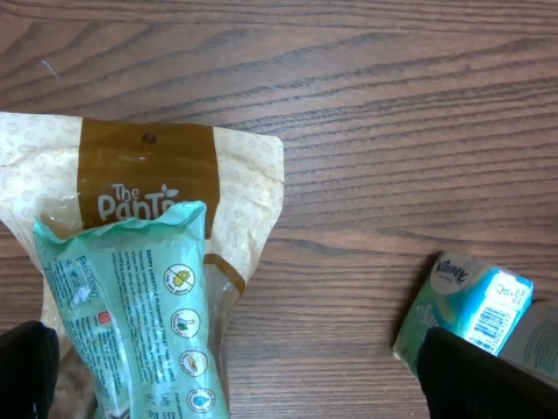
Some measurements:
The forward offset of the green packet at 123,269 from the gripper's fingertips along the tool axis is 5.9 cm.
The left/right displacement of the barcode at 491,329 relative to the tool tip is 13.1 cm to the right.
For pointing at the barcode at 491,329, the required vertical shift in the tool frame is down.
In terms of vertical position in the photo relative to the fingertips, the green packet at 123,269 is further up.
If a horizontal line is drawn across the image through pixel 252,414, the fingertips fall above it.
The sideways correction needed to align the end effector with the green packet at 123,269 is 4.5 cm to the left.
